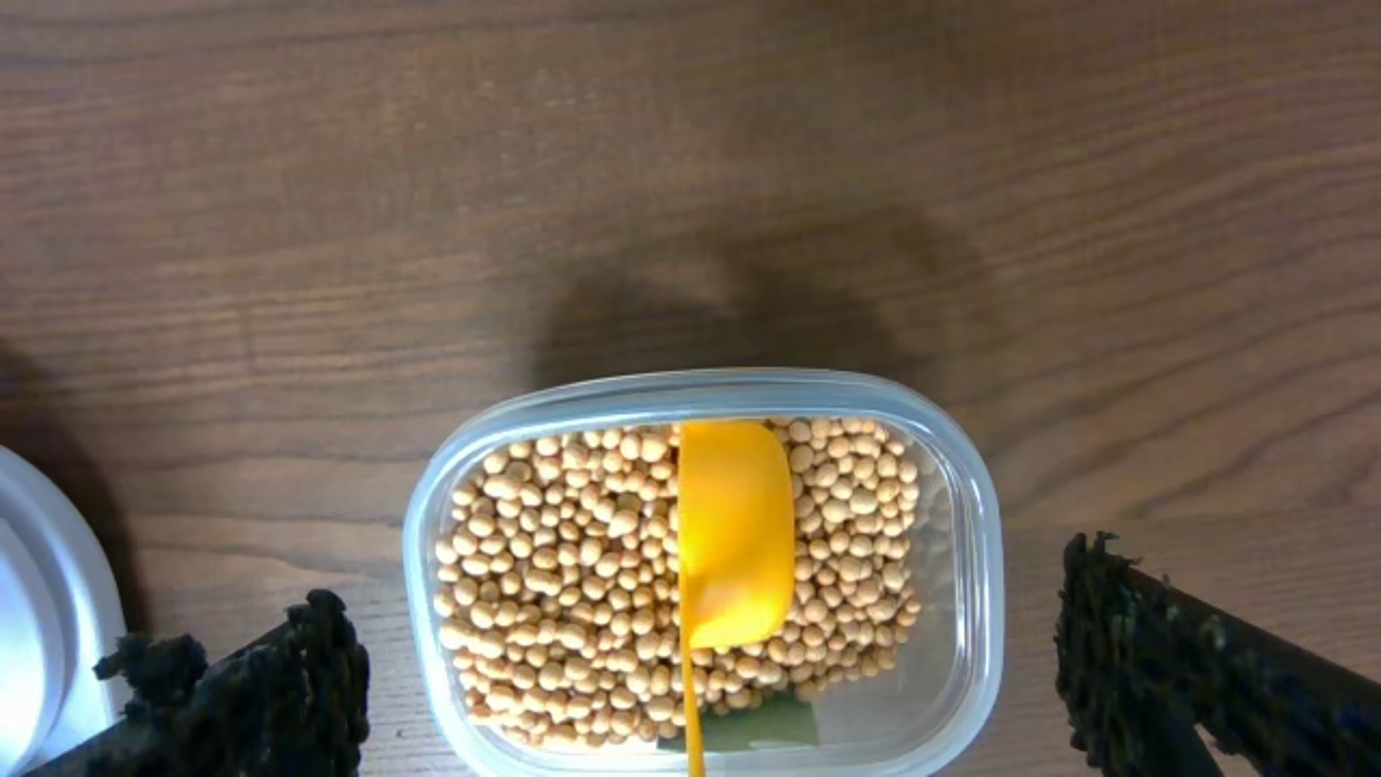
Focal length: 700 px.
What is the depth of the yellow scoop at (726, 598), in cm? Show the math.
Real size ≈ 3.2 cm
Edge pixels: (680, 598), (790, 598)
Apparent size = 790 - 680 = 110 px
Distance = focal length · real size / apparent size = 700 · 3.2 / 110 = 20.4 cm
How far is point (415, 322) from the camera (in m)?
0.26
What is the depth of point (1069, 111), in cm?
23.5
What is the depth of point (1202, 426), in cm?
25.0
